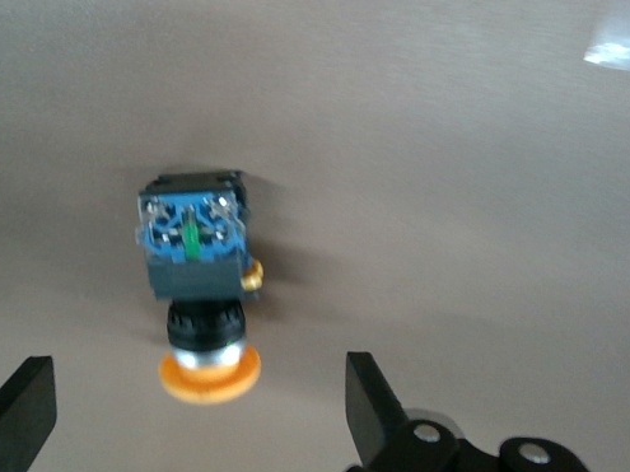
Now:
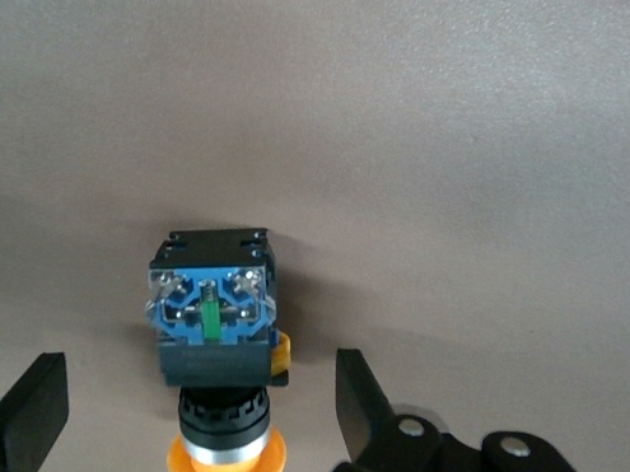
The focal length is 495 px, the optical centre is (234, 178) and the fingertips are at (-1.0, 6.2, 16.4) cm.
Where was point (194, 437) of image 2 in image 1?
[179, 343]
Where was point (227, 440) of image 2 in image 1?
[207, 346]
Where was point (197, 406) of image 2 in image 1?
[182, 317]
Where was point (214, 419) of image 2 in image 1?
[196, 328]
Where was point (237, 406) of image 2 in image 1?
[215, 317]
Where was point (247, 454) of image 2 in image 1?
[225, 360]
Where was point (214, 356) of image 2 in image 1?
[194, 273]
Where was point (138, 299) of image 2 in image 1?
[133, 235]
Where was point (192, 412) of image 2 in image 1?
[178, 323]
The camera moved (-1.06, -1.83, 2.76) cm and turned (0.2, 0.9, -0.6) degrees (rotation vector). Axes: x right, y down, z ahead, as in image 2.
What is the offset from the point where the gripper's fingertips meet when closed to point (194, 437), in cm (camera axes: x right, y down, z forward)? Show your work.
Match in image 1: (179, 343)
Lens distortion: small
Without the rotation = (179, 343) rotated by (-0.2, -0.9, 0.6) degrees = (169, 345)
Disparity in y = 345 - 437 = -92 px
Pixels from centre = 345 - 178 = 167 px
Depth = (focal length * move down - pixels from centre * move ahead) / disparity = (495 * (-1.83) - 167 * 2.76) / (-92) = (-905.85 - 460.92) / (-92) = -1366.77 / (-92) = 14.9 cm
Right of the camera = (x - centre x) * depth / focal length = (194 - 234) * 14.9 / 495 = -1.2 cm
Down from the camera = (y - centre y) * depth / focal length = (437 - 178) * 14.9 / 495 = 7.8 cm
Offset = (right, down, depth) - fingertips = (-1.2, 7.8, 14.9) - (-1.0, 6.2, 16.4) = (-0.2, 1.6, -1.5) cm
Would closing now pinch that exact spot? maybe
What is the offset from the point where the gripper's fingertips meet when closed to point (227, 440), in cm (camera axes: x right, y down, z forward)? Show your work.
Match in image 1: (207, 346)
Lens distortion: small
Without the rotation = (207, 346) rotated by (-0.2, -0.9, 0.6) degrees = (197, 348)
Disparity in y = 348 - 440 = -92 px
Pixels from centre = 348 - 178 = 170 px
Depth = (focal length * move down - pixels from centre * move ahead) / disparity = (495 * (-1.83) - 170 * 2.76) / (-92) = (-905.85 - 469.2) / (-92) = -1375.05 / (-92) = 14.9 cm
Right of the camera = (x - centre x) * depth / focal length = (227 - 234) * 14.9 / 495 = -0.2 cm
Down from the camera = (y - centre y) * depth / focal length = (440 - 178) * 14.9 / 495 = 7.9 cm
Offset = (right, down, depth) - fingertips = (-0.2, 7.9, 14.9) - (-1.0, 6.2, 16.4) = (0.8, 1.7, -1.5) cm
Would closing now pinch that exact spot? maybe
